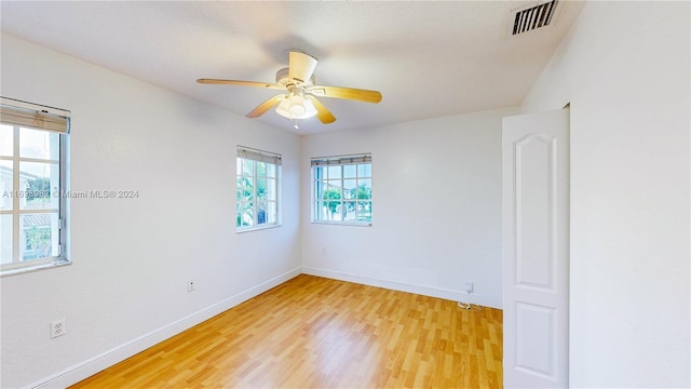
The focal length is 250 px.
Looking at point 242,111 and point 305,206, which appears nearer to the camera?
point 242,111

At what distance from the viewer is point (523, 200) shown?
160 cm

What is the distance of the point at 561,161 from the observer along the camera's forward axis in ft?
4.91

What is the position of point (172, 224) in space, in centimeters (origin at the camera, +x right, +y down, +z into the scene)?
(-168, 29, 243)

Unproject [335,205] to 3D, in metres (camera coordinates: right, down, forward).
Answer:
(-0.17, 0.19, 4.13)

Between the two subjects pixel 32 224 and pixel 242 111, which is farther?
pixel 242 111

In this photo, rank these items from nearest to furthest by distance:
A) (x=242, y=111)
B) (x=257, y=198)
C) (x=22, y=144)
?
(x=22, y=144) → (x=242, y=111) → (x=257, y=198)

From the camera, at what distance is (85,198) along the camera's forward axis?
74.0 inches

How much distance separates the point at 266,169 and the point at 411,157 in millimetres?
2113

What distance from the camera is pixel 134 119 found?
2.15 metres

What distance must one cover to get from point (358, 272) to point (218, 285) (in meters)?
1.92

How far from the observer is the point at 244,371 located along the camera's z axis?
6.28ft

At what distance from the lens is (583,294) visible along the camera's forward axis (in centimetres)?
131

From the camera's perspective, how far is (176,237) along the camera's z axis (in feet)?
8.09

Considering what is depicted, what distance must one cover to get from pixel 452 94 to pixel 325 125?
1.76 meters

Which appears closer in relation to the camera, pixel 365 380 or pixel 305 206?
pixel 365 380

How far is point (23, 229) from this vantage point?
1.68m

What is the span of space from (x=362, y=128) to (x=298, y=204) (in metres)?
1.64

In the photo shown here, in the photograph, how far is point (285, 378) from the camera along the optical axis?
1.84 metres

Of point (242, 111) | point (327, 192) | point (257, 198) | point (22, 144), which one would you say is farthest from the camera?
point (327, 192)

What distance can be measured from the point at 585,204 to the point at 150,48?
9.19ft

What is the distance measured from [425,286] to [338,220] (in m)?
1.61

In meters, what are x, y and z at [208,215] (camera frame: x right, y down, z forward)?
(-1.51, 0.23, 2.78)
